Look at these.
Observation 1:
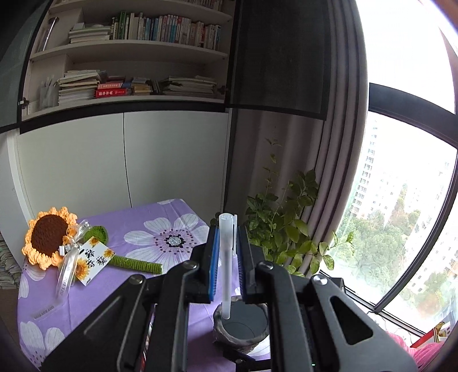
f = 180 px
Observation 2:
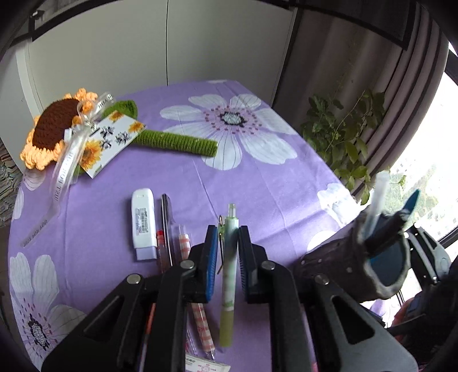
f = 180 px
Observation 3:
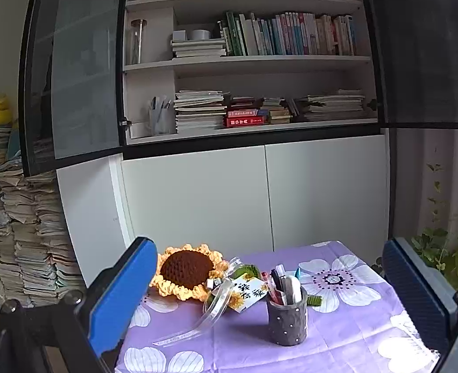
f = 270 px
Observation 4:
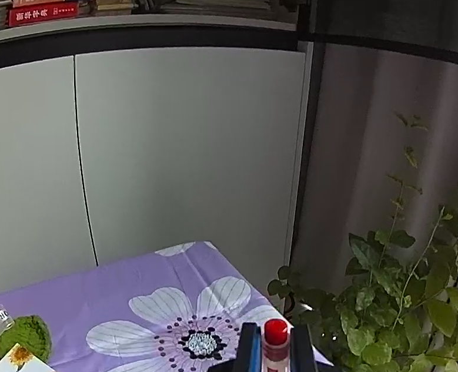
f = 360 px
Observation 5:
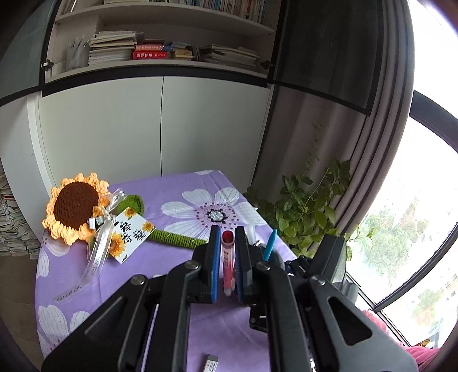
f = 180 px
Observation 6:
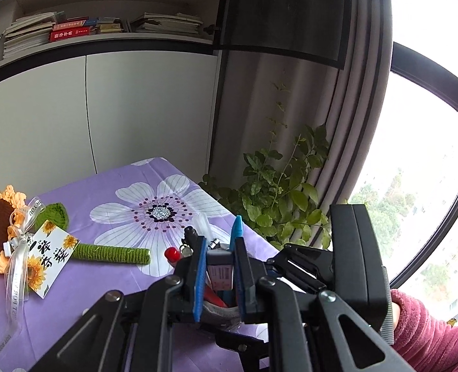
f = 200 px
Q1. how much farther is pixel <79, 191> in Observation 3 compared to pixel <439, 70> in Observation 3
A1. around 23.5 centimetres

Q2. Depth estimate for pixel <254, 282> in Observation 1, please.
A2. around 7.2 centimetres

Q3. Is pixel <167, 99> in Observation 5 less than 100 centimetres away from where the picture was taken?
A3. yes

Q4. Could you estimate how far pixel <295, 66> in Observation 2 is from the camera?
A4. around 66.0 centimetres

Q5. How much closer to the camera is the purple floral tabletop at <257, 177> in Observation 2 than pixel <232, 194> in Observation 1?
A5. 83.9 centimetres

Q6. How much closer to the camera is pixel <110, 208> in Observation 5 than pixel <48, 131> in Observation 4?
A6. 27.4 centimetres

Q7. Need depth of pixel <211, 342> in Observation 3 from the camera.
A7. around 44.6 centimetres

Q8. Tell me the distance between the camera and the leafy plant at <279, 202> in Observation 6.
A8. around 62.9 centimetres

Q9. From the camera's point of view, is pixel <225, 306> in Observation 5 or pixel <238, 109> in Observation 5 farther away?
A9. pixel <238, 109> in Observation 5

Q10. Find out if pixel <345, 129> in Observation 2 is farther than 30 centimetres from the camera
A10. yes

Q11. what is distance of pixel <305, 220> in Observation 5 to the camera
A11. around 65.9 centimetres

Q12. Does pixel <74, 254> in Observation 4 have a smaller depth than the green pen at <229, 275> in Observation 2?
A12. no

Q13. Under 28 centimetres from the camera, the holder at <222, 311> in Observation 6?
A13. yes

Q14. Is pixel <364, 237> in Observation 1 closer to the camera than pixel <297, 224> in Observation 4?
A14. yes

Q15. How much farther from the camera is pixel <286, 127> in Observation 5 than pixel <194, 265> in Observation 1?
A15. 75.5 centimetres

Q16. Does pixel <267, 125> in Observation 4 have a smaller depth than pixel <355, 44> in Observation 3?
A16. yes

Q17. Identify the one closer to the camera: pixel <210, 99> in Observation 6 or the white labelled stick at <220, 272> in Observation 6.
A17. the white labelled stick at <220, 272> in Observation 6

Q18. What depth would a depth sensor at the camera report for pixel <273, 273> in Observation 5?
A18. around 6.9 centimetres

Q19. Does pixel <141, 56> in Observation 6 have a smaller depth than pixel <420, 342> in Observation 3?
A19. no

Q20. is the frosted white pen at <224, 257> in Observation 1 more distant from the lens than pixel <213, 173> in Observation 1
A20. no

